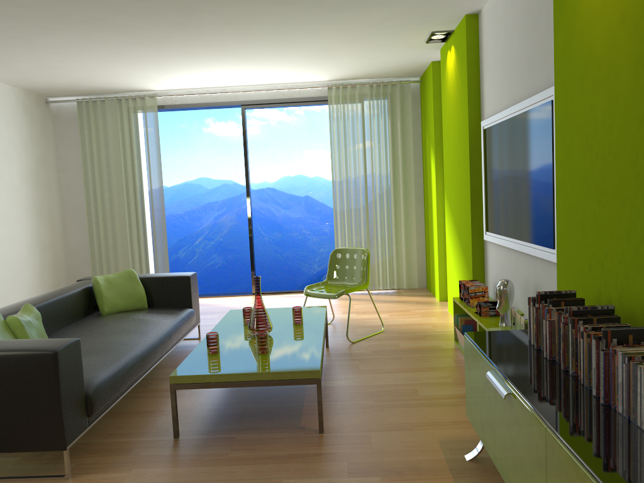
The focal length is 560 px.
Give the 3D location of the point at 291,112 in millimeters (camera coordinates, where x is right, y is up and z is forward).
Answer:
(-717, 3040, 13117)

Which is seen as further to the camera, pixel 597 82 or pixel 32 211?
pixel 32 211

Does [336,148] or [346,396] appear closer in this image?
[346,396]

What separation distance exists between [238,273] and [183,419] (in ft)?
33.4

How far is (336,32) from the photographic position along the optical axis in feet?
15.6

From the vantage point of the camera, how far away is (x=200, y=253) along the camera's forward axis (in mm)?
13118

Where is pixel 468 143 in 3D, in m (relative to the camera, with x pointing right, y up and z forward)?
(1.19, 0.80, 4.55)

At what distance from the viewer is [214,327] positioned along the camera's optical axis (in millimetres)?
4027

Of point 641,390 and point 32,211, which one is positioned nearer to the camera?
point 641,390

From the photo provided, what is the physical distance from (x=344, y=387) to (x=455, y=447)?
1058mm

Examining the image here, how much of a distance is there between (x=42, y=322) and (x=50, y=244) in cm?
366

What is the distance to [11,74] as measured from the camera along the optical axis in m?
5.68

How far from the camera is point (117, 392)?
313 cm

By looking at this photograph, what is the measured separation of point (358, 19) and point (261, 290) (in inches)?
380

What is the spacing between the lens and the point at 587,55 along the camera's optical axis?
2.36 metres

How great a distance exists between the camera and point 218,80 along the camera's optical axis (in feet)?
21.1

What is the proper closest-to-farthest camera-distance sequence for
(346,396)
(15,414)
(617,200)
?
(617,200), (15,414), (346,396)

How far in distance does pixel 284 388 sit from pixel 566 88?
244cm

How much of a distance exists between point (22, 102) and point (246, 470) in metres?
5.58

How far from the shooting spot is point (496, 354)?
2.30m

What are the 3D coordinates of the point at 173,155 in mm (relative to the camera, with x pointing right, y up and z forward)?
(-3401, 1963, 12753)

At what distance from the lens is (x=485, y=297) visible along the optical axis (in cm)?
413

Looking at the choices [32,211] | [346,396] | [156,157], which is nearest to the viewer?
[346,396]
